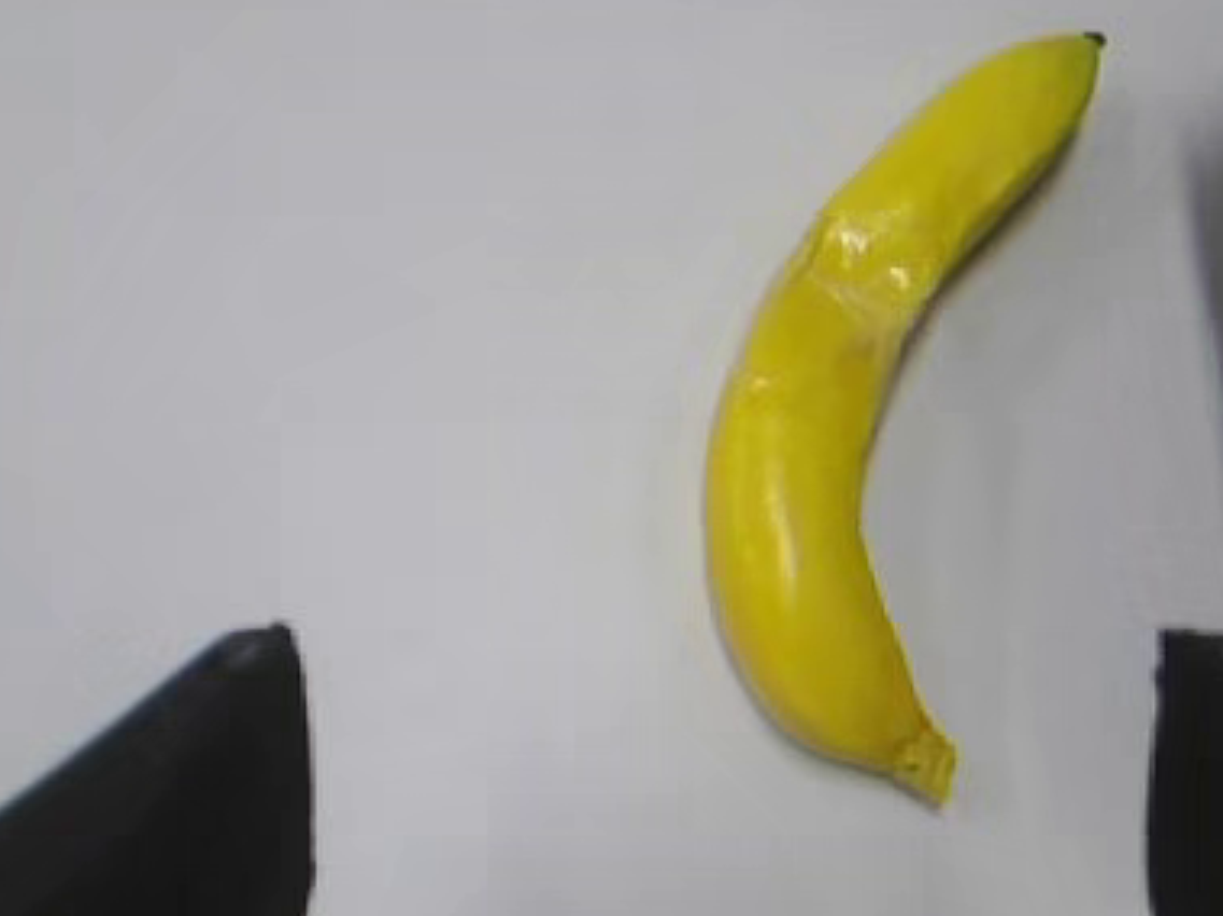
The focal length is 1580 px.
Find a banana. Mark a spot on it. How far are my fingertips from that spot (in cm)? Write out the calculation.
Where the fingertips would meet: at (732, 753), depth: about 12.0 cm
Banana: at (847, 420), depth: about 34.5 cm
Forward = object depth - fingertip depth = 34.5 - 12.0 = 22.5 cm
Right of the fingertips: about 2.9 cm
Down from the fingertips: about -1.2 cm
Straight-line distance = sqrt(forward^2 + right^2 + down^2) = sqrt(22.5^2 + 2.9^2 + (-1.2)^2) = 22.7 cm
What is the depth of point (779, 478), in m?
0.33
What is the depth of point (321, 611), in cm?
34.5
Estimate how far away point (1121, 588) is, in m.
0.35
